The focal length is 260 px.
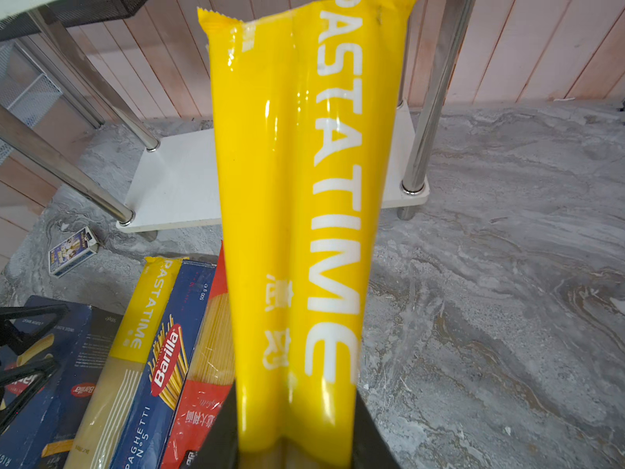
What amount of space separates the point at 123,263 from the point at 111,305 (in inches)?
2.91

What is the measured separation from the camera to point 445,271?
38.0 cm

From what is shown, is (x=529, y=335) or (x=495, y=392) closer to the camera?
(x=495, y=392)

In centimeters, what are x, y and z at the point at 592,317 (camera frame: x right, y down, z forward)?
(31.7, 8.8, 33.8)

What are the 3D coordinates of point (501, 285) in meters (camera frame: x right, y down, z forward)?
(0.239, 0.061, 0.364)

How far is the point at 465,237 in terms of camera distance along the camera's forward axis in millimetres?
398

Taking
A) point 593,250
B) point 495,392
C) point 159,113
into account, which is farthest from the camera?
point 159,113

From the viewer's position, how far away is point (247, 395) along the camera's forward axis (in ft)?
0.201

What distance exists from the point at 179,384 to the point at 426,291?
0.342 m

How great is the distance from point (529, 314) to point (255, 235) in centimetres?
40.0

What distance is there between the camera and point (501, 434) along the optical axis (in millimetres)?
299

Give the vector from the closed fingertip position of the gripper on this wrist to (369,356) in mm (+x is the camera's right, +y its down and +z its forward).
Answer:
(81, 96, 250)

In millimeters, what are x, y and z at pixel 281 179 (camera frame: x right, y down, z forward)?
(-9, -14, 69)

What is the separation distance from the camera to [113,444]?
0.304 m

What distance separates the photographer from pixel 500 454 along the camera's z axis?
29.2 cm

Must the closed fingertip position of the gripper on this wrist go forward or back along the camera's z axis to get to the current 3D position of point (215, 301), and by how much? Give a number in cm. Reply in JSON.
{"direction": "forward", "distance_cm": 26.8}

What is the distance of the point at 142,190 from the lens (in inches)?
17.56

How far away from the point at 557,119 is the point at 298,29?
0.574m

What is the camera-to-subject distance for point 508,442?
29.6cm

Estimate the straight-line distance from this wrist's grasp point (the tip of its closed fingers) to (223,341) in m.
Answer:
0.284

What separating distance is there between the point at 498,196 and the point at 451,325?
0.202m

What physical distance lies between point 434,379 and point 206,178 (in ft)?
1.390

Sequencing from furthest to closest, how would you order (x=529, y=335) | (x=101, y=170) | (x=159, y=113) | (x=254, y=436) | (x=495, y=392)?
(x=159, y=113) > (x=101, y=170) > (x=529, y=335) > (x=495, y=392) > (x=254, y=436)

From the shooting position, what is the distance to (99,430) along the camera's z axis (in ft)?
1.017

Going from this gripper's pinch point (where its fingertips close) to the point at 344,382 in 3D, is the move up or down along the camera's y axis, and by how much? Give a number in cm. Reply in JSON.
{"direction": "up", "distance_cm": 1.7}

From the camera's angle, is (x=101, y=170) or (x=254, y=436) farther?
(x=101, y=170)
